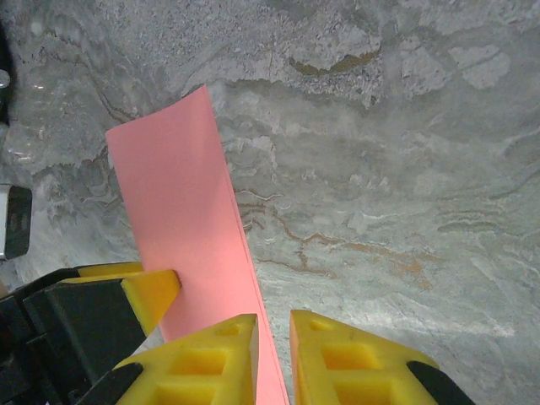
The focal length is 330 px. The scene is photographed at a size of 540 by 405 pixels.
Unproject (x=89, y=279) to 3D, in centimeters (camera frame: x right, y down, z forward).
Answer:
(-10.3, 4.4, 18.5)

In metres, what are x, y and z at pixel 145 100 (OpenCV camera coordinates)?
(-0.084, -0.069, 0.221)

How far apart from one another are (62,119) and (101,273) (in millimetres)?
189

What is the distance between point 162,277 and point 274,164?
0.103 meters

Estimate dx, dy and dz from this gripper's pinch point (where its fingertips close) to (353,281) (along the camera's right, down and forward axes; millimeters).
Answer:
(34, -2, 48)

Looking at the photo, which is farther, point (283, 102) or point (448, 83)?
point (283, 102)

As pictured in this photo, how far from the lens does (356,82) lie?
0.406 feet

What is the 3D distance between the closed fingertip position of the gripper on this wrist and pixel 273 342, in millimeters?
98

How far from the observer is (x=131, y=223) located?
24.2 centimetres

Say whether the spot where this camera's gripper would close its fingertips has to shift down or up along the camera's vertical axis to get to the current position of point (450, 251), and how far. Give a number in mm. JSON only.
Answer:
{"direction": "up", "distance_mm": 19}

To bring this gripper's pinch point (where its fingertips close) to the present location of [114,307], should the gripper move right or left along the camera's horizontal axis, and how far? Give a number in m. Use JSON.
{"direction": "left", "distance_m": 0.085}

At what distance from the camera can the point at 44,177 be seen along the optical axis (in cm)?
40.0

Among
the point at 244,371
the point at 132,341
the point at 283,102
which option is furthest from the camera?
the point at 132,341

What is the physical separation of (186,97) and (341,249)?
124 millimetres

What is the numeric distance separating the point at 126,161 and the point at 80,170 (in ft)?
0.379

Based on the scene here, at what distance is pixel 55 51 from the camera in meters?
0.305

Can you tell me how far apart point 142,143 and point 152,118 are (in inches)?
0.76

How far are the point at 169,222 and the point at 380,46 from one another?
15.9 centimetres

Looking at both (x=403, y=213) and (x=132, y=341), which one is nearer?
(x=403, y=213)

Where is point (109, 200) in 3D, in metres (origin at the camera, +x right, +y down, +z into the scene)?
(-0.142, -0.002, 0.288)

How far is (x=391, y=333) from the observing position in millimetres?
134

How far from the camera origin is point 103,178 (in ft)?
0.942

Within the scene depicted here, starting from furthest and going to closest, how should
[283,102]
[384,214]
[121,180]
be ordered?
[121,180] > [283,102] > [384,214]

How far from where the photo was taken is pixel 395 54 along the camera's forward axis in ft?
0.371

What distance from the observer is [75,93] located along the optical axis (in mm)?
293

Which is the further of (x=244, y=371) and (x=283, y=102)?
(x=283, y=102)

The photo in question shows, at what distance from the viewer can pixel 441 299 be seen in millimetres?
119
